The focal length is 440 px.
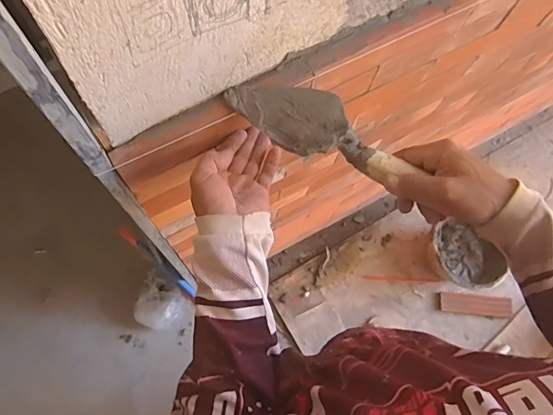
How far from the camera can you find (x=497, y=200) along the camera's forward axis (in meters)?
0.428

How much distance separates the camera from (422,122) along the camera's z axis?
91.6 cm

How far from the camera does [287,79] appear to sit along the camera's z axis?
1.586 ft

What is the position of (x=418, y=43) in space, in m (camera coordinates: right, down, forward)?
(0.179, -0.207, 0.564)

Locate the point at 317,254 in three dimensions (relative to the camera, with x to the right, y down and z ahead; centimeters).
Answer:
(13.8, 15.9, 149.4)

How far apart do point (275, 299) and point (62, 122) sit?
3.795 ft

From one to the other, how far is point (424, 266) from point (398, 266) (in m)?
0.087

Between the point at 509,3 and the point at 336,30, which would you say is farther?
the point at 509,3

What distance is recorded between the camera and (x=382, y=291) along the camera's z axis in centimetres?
146.0

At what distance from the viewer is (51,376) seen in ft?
4.553

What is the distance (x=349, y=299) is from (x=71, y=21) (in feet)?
4.220

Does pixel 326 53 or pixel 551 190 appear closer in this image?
pixel 326 53

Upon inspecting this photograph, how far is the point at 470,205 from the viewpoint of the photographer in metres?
0.427

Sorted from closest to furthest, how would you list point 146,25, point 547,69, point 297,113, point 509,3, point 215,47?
point 146,25
point 215,47
point 297,113
point 509,3
point 547,69

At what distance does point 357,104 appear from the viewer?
2.120ft

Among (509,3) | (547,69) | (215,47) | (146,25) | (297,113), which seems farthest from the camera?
(547,69)

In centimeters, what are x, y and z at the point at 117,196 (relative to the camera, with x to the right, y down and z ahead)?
(-18.6, -1.3, 50.5)

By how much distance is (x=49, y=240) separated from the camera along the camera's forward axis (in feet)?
4.888

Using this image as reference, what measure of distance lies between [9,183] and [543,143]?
6.478ft

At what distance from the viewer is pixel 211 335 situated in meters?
0.408

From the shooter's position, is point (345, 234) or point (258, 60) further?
point (345, 234)

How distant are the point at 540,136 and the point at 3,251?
1.973m

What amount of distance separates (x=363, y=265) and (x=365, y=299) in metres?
0.113
